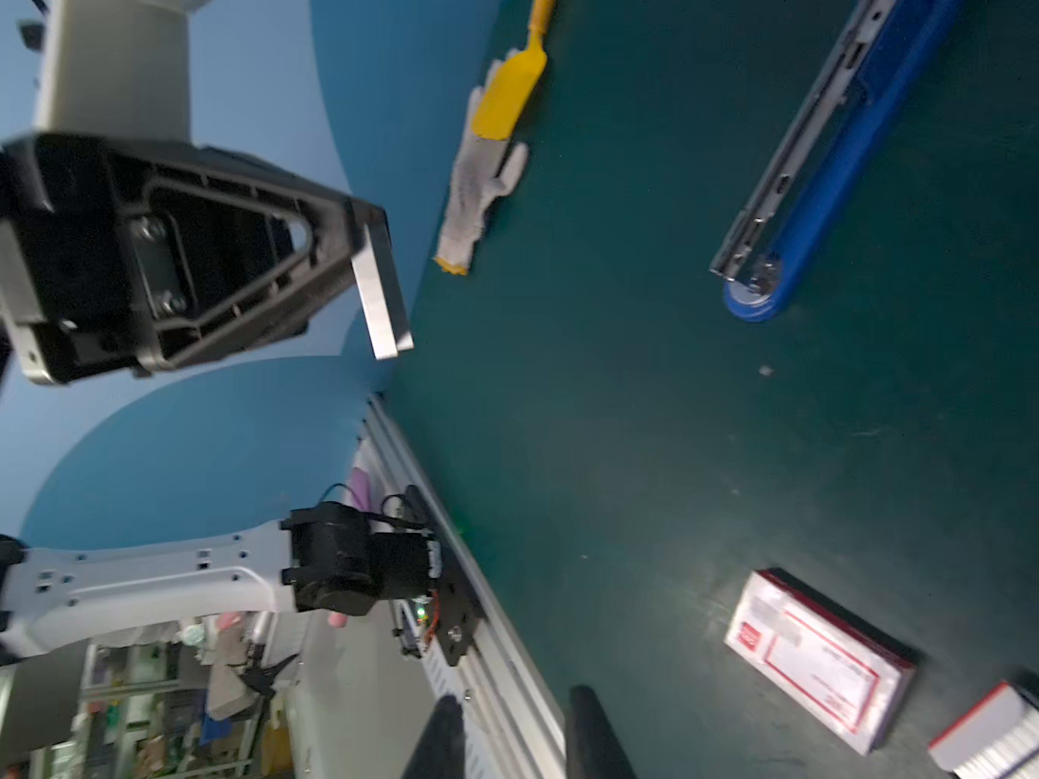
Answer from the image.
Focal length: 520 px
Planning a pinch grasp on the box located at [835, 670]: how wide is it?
Somewhere near 4.1 cm.
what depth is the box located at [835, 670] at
It's 22.2 cm away.
